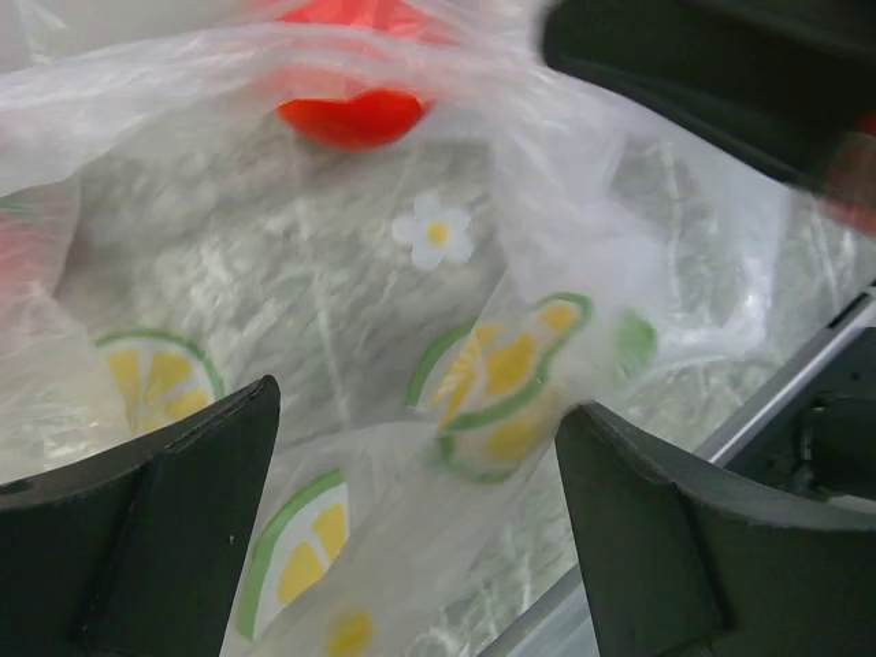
The bag @ [342, 315] is on the left or the right of the end effector? left
the depth at the bag @ [342, 315]? No need to be exact. roughly 0.26 m
